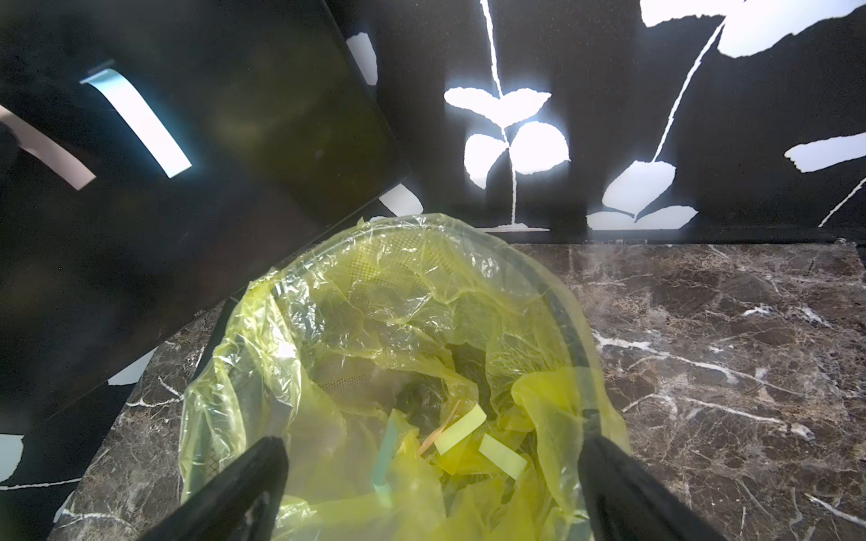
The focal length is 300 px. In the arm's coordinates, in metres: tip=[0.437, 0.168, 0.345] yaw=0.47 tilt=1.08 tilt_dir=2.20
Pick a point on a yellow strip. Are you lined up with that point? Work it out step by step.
Yellow strip: pixel (470, 421)
Going straight down, the gripper lands at: (507, 483)
Offset right in the picture ≈ -0.035 m
Offset up in the picture ≈ 0.057 m
Picture right, in the arm's axes = (cos(yaw), sin(yaw)) = (cos(0.47), sin(0.47)) = (0.892, 0.453)
Picture up, in the arm's axes = (-sin(yaw), cos(yaw)) = (-0.453, 0.892)
Move = offset right × picture right + offset up × picture up = -0.035 × (0.892, 0.453) + 0.057 × (-0.453, 0.892) = (-0.057, 0.035) m
Target = tip + move = (0.437, 0.168) + (-0.057, 0.035) = (0.380, 0.203) m
Length of the move = √((-0.057)² + 0.035²) = 0.067 m
Lined up (within 0.02 m)? 0.067 ≥ 0.02, so no
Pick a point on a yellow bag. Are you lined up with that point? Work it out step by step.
Yellow bag: pixel (413, 322)
Going straight down, the gripper lands at: (507, 483)
Offset right in the picture ≈ -0.070 m
Offset up in the picture ≈ 0.131 m
Picture right, in the arm's axes = (cos(yaw), sin(yaw)) = (cos(0.47), sin(0.47)) = (0.892, 0.453)
Picture up, in the arm's axes = (-sin(yaw), cos(yaw)) = (-0.453, 0.892)
Move = offset right × picture right + offset up × picture up = -0.070 × (0.892, 0.453) + 0.131 × (-0.453, 0.892) = (-0.122, 0.085) m
Target = tip + move = (0.437, 0.168) + (-0.122, 0.085) = (0.315, 0.253) m
Length of the move = √((-0.122)² + 0.085²) = 0.149 m
Lined up (within 0.02 m)? 0.149 ≥ 0.02, so no
